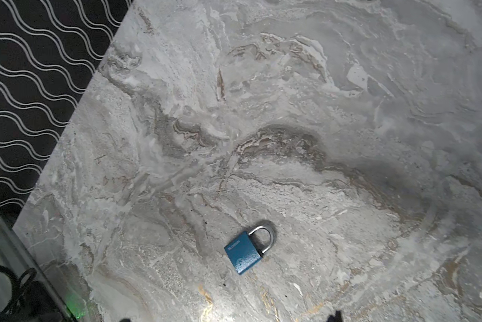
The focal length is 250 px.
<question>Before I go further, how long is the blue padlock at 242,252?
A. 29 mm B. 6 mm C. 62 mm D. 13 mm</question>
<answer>C</answer>
